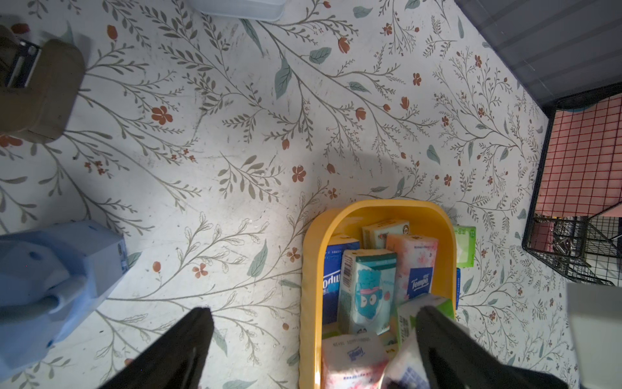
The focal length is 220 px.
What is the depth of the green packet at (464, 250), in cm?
27.4
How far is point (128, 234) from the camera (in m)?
0.169
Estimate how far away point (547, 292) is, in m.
0.438
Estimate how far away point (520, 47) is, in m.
0.377
